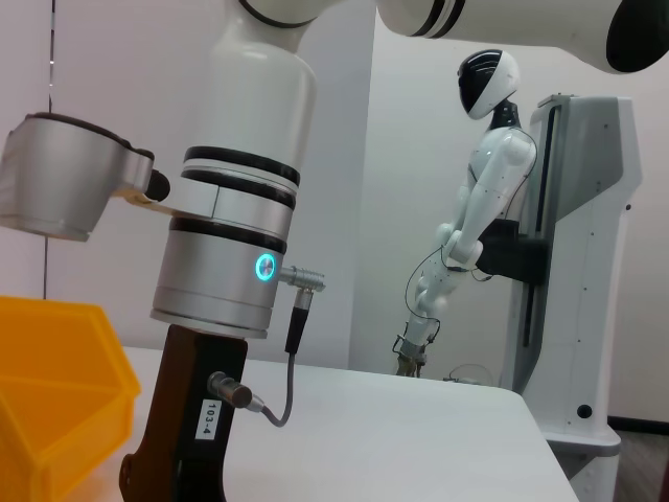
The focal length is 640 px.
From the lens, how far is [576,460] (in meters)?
2.02

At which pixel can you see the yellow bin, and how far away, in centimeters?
[58,382], 48.1 centimeters

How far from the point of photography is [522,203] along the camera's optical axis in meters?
1.97

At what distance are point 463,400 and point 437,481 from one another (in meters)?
0.20

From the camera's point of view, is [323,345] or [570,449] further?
[570,449]

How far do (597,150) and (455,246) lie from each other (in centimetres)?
49.4

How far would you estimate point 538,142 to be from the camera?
1902 millimetres

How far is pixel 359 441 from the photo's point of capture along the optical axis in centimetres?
56.2

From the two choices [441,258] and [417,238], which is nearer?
[441,258]

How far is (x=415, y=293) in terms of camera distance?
2.13 m

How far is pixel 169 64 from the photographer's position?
2.604 ft

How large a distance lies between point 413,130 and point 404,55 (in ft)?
0.93

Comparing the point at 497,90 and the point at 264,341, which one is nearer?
the point at 264,341

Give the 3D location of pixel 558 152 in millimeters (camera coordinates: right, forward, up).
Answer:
(667, 1853, 294)

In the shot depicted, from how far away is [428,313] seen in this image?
74.73 inches

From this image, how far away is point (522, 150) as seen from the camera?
1.75 meters

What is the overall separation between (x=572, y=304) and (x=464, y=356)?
1.919 feet

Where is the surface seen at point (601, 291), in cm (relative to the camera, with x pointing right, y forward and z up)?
(81.4, 191.0, -11.1)
